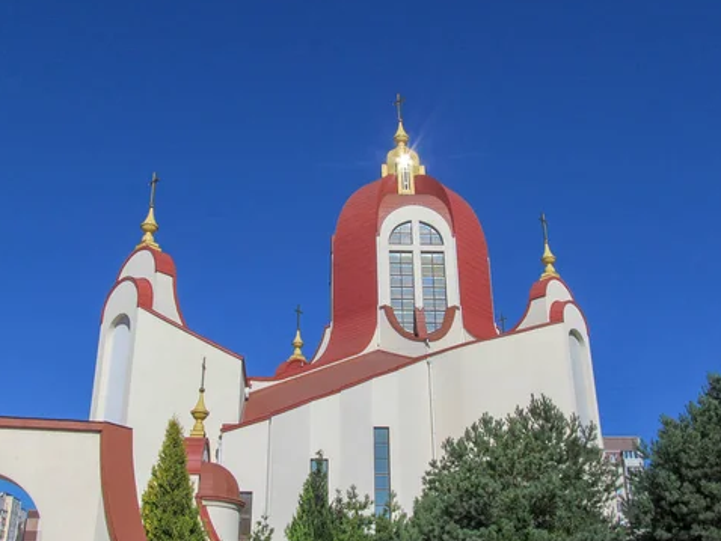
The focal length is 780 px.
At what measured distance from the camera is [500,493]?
38.8 feet

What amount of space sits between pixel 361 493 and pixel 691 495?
20.9ft

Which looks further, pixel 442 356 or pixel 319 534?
pixel 442 356

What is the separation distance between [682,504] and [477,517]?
3076 mm

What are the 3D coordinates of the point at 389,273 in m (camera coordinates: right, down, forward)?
(0.84, 0.09, 22.47)

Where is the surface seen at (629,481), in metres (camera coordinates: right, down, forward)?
(4.51, 3.54, 13.21)

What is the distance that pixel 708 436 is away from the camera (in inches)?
483

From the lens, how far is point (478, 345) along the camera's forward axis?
679 inches

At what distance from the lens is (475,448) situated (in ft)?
46.3

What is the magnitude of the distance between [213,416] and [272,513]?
2.66 m

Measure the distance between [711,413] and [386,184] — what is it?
13769 millimetres

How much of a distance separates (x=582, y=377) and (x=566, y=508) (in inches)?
282

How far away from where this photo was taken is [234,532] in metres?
12.9

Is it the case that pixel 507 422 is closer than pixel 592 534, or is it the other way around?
pixel 592 534

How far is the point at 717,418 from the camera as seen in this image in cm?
1251

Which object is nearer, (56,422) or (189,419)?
(56,422)

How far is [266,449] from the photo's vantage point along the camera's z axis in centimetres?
1641

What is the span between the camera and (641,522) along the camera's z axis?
40.7 feet

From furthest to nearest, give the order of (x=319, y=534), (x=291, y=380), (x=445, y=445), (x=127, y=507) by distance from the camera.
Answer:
(x=291, y=380) → (x=445, y=445) → (x=319, y=534) → (x=127, y=507)

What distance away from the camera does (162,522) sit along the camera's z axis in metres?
10.5

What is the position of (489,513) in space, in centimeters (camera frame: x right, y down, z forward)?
(192, 362, 1168)

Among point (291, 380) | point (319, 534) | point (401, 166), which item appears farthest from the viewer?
point (401, 166)

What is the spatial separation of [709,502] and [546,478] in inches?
91.1
